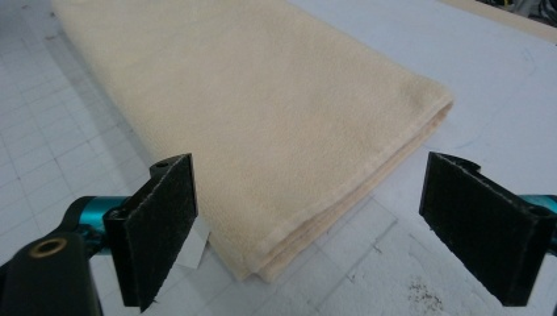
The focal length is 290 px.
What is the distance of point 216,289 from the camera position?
14.9 cm

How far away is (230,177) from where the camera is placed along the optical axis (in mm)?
155

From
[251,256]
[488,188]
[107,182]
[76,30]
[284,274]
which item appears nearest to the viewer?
[488,188]

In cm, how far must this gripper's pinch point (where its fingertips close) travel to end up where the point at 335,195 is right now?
4.6

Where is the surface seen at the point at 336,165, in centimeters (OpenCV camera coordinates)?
(3.3, 0.4, 16.1)

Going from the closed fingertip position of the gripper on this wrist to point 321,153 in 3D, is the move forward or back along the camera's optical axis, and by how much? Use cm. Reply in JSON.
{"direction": "forward", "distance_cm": 5.4}

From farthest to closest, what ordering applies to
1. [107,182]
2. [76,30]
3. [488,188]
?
1. [76,30]
2. [107,182]
3. [488,188]

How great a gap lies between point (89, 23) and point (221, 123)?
0.194 m

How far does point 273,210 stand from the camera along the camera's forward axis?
0.141m

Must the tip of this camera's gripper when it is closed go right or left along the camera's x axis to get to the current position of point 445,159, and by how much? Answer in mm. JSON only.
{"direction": "right", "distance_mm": 44}

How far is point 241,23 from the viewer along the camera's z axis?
0.829 ft

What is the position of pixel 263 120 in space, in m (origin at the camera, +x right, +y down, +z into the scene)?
(-0.009, -0.024, 0.184)

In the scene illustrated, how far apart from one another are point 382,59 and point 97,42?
235mm

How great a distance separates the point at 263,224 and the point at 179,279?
59 mm

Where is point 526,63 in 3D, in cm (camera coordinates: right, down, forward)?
(22.2, -8.4, 25.4)

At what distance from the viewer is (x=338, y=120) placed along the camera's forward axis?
18.1 cm

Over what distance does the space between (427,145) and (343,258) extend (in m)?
0.106

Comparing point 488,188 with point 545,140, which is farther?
point 545,140

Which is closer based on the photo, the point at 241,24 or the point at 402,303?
the point at 402,303

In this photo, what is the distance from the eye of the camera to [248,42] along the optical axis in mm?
236

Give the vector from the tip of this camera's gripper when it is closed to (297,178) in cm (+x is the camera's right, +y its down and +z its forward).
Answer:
(0.2, 0.5, 4.3)

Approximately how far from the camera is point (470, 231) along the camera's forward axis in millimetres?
79

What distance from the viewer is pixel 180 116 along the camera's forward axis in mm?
185

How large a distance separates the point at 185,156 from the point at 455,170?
0.084 meters

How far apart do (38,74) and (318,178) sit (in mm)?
285

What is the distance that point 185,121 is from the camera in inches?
7.15

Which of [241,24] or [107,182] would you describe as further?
[241,24]
